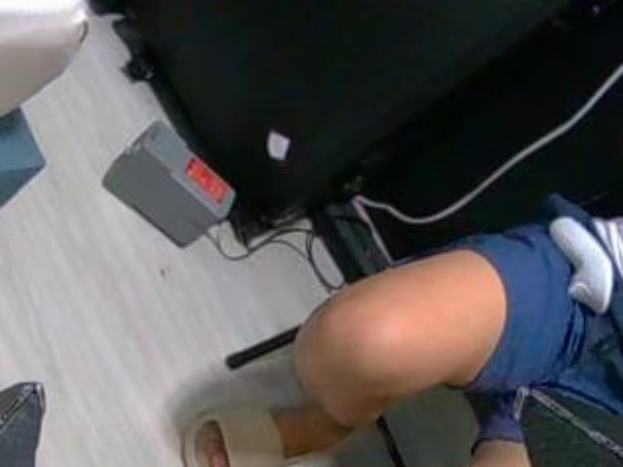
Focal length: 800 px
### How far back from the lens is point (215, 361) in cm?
121.7

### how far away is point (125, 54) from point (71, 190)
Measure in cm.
32.4

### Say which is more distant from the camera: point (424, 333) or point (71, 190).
point (71, 190)

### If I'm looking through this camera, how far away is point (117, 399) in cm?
104.7

